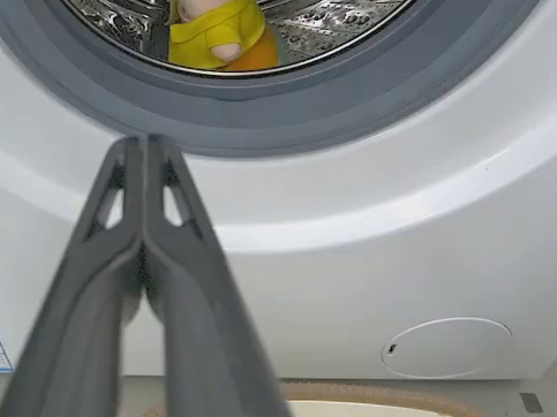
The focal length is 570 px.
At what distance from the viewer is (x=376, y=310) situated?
526mm

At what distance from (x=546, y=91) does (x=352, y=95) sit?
0.120m

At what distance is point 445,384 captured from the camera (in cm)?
66.0

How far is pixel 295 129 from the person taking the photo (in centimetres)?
39.3

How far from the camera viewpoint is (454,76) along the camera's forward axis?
37.5cm

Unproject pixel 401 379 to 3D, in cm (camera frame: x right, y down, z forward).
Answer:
(11.6, 16.8, 62.8)

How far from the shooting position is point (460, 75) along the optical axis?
1.231 feet

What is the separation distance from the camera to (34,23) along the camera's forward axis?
0.310m

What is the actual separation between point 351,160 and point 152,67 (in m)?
0.169

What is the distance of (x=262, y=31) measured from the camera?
1.793ft

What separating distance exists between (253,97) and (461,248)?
0.195 m

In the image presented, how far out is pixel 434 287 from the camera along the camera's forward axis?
508 millimetres

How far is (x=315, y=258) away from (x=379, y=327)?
12.2 cm

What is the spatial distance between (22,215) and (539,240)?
1.274 ft

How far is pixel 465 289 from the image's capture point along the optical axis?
20.23 inches

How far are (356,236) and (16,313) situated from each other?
306 mm

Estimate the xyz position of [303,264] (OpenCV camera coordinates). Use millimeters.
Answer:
(17, 44, 471)

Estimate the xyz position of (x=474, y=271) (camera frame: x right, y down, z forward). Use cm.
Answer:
(14.9, 4.7, 49.5)
